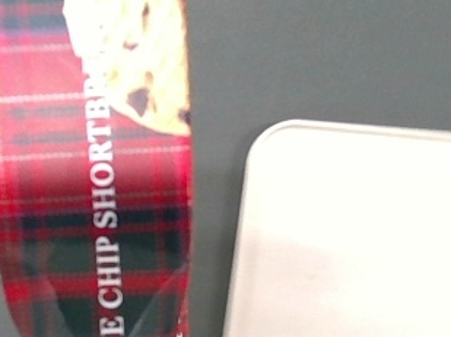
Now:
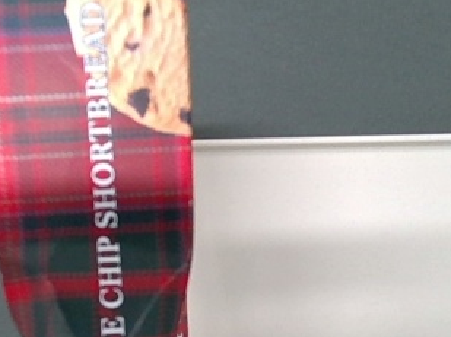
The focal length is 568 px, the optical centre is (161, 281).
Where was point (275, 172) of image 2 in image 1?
[372, 135]
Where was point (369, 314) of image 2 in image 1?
[424, 234]
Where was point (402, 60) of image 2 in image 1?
out of view
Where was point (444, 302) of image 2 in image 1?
out of view
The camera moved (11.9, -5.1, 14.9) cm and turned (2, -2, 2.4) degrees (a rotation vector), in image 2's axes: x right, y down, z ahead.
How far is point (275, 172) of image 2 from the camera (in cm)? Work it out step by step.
Match in image 1: (372, 135)
Lens distortion: small
Corrected for the turn = (372, 135) rotated by (-2, 2, -2.4) degrees = (387, 145)
Disparity in x = 387 - 275 = 112 px
Pixels from centre = 387 - 161 = 226 px
Depth = (focal length * move right - pixels from centre * move ahead) / disparity = (568 * 11.9 - 226 * 14.9) / 112 = (6759.2 - 3367.4) / 112 = 3391.8 / 112 = 30.3 cm
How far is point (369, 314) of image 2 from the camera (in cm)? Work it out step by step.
Match in image 1: (424, 234)
Lens distortion: small
Corrected for the turn = (424, 234) rotated by (-2, 2, -2.4) degrees = (446, 242)
Disparity in x = 446 - 369 = 77 px
Pixels from centre = 446 - 161 = 285 px
Depth = (focal length * move right - pixels from centre * move ahead) / disparity = (568 * 11.9 - 285 * 14.9) / 77 = (6759.2 - 4246.5) / 77 = 2512.7 / 77 = 32.6 cm
